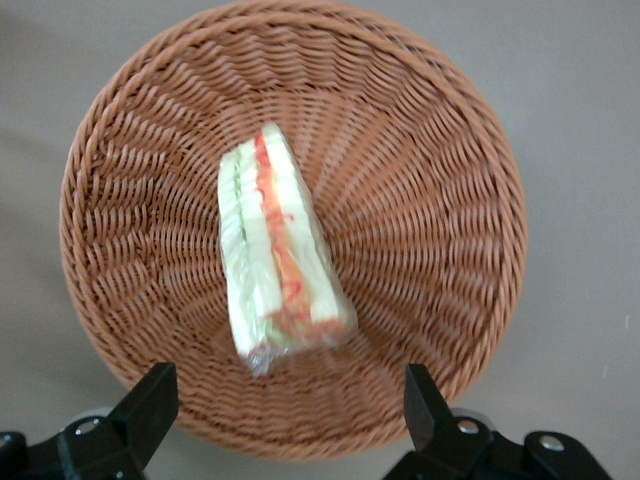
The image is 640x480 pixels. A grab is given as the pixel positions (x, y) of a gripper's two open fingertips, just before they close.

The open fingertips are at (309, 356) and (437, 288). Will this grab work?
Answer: No

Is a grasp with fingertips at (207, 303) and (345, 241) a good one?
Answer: Yes

